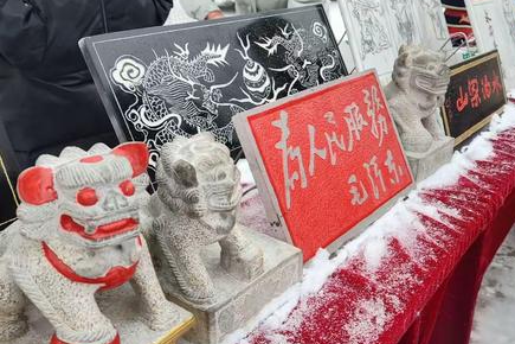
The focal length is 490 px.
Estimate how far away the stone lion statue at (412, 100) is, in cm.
130.1
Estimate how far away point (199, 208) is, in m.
0.75
